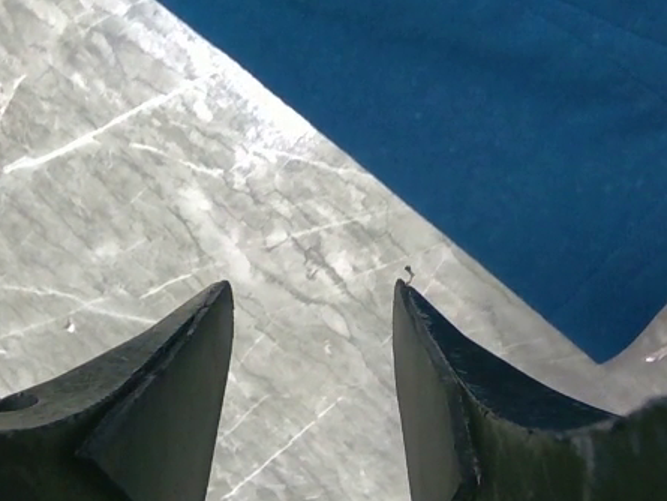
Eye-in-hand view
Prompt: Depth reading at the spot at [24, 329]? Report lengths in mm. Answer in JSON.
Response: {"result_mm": 307}

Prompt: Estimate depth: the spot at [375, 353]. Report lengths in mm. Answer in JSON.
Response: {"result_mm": 247}

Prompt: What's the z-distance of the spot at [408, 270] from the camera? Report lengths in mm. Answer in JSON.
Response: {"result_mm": 234}

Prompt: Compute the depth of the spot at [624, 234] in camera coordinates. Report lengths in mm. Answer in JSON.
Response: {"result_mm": 201}

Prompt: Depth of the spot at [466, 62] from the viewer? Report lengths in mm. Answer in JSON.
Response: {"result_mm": 204}

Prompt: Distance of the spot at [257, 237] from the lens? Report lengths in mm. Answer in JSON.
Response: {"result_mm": 251}

